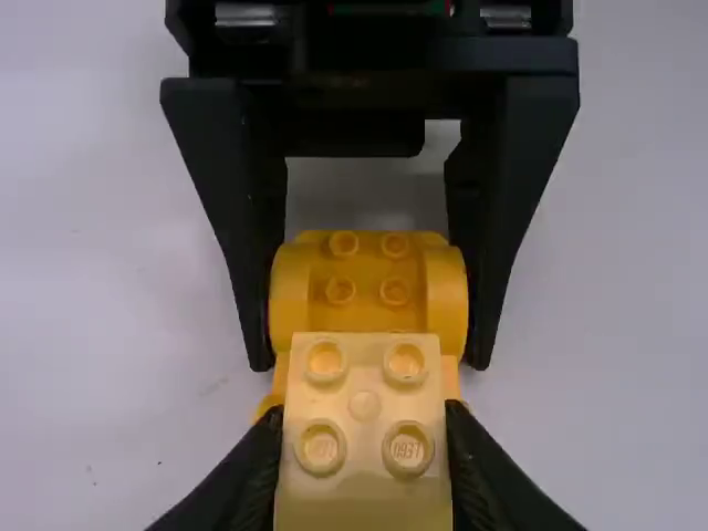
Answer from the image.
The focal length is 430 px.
- What depth would a depth sensor at the camera report for the pale yellow block near (364, 412), in centimetres?
- About 8.3 cm.
- Which one's further back, the spot at (55, 209) or the spot at (257, 347)?
- The spot at (55, 209).
- How far does the spot at (632, 251) lie from the point of view of this shot, in centimetres?
- About 16.0 cm.
- From this vantage point, how far off is the spot at (79, 453), in centimetres?
- About 13.1 cm.
- What's the z-distance of the spot at (489, 356) from the camera, in centimetres?
- About 13.0 cm.
- Please verify whether the lens is less than 5 cm from the spot at (409, 497). Answer yes or no.
- No.
- Depth of the spot at (649, 253) from the viewer, in centimetres?
- About 16.0 cm.
